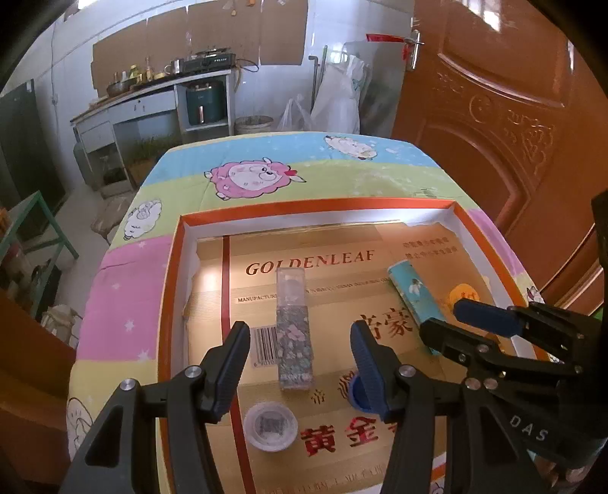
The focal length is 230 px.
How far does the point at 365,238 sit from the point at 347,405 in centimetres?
15.0

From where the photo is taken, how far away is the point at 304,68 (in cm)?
132.6

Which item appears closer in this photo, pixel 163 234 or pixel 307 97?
pixel 163 234

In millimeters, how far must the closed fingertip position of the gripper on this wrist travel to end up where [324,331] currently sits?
32

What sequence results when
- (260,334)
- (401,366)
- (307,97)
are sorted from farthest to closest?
(307,97)
(260,334)
(401,366)

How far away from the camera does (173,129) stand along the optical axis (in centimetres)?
129.9

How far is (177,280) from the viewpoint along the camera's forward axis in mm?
157

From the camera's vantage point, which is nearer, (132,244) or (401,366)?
(401,366)

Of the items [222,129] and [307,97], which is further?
[307,97]

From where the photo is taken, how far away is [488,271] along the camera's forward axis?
190 millimetres

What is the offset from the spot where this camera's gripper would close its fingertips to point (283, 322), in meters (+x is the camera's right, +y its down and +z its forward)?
(-0.011, -0.001, 0.006)

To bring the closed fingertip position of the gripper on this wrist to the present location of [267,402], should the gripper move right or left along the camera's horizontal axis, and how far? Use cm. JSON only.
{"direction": "left", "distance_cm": 2.1}

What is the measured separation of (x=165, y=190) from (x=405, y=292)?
309 millimetres

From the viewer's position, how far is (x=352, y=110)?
104.9 cm

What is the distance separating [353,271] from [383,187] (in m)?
0.165

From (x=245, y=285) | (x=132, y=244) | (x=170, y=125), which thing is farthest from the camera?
(x=170, y=125)

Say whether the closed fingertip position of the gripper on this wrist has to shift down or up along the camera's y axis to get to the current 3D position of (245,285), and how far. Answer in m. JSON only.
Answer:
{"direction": "up", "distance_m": 0.019}

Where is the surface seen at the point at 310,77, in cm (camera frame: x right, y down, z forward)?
(6.8, -147.0, 138.9)

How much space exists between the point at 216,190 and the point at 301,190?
4.16 inches

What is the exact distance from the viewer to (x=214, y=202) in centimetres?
24.9

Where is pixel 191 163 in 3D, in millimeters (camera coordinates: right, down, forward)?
(-177, -164, 318)

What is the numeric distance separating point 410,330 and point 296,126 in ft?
3.695

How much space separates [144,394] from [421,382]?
0.334 ft

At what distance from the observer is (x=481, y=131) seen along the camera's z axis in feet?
1.375

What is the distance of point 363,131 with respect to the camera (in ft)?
4.240

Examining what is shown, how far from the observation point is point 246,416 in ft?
0.358

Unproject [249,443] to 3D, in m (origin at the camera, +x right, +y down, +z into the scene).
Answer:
(-0.032, 0.107, 0.108)
